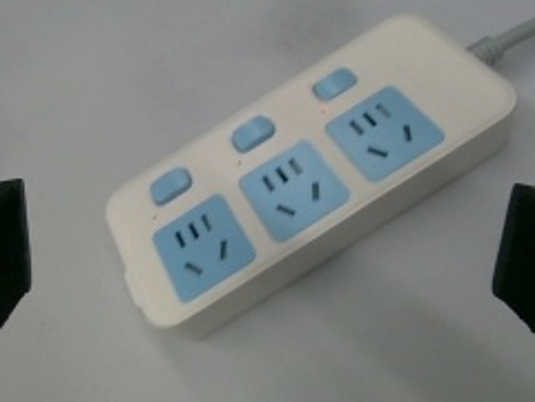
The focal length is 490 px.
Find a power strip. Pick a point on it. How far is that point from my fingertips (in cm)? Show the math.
Where the fingertips would meet: at (249, 195), depth ≈ 11.2 cm
Power strip: at (386, 119), depth ≈ 19.0 cm
Forward = object depth - fingertip depth = 19.0 - 11.2 = 7.8 cm
Right of the fingertips ≈ 6.1 cm
Down from the fingertips ≈ -2.4 cm
Total distance = √(forward² + right² + down²) = √(7.8² + 6.1² + (-2.4)²) = 10.2 cm
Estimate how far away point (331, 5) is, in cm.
27.1
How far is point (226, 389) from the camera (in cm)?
18.9
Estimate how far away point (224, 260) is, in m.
0.184
